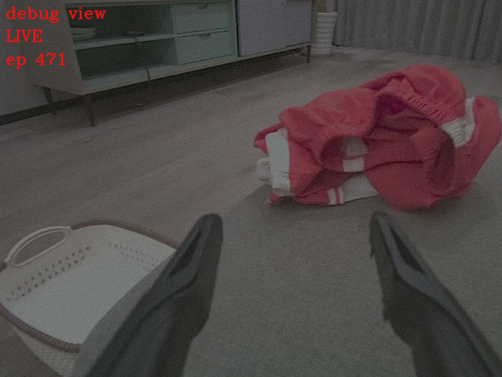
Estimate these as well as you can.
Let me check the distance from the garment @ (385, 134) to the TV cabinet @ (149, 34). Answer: Around 1.813 m
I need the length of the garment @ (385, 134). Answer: Around 0.214 m
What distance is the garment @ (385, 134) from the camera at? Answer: Around 0.326 m
